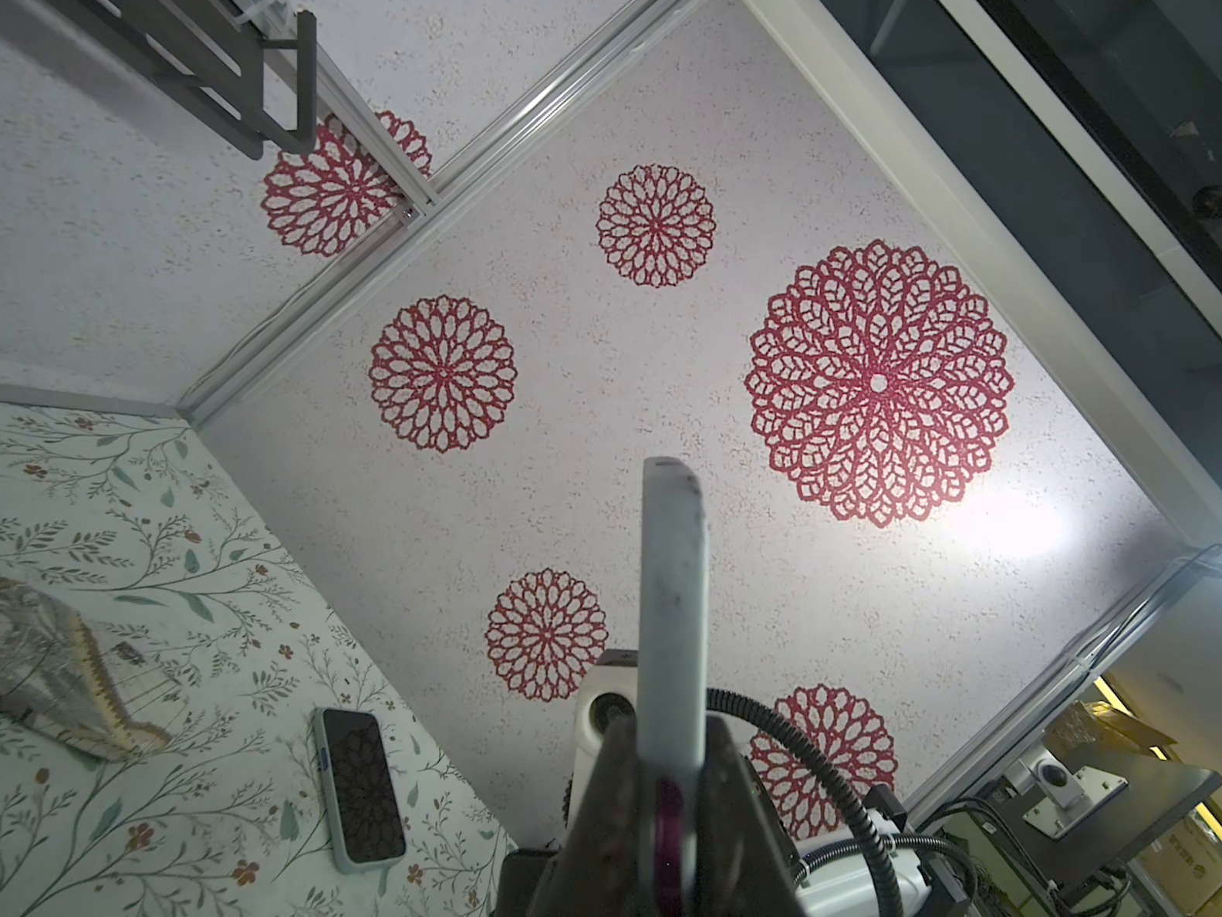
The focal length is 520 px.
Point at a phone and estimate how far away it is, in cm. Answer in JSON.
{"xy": [368, 844], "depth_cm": 46.6}
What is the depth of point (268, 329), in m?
0.691
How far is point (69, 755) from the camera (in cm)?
34.1
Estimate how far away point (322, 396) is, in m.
0.722
